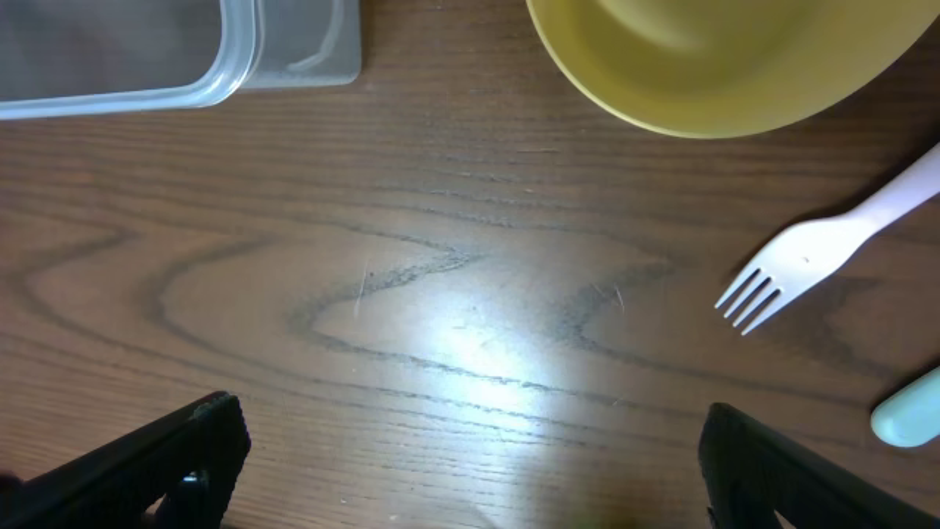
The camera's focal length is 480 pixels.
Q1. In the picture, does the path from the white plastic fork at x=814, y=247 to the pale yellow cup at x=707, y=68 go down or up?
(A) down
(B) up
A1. B

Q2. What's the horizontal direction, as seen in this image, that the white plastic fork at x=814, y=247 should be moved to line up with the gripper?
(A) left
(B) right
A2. A

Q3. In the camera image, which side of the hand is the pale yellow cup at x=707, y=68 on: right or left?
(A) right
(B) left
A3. A

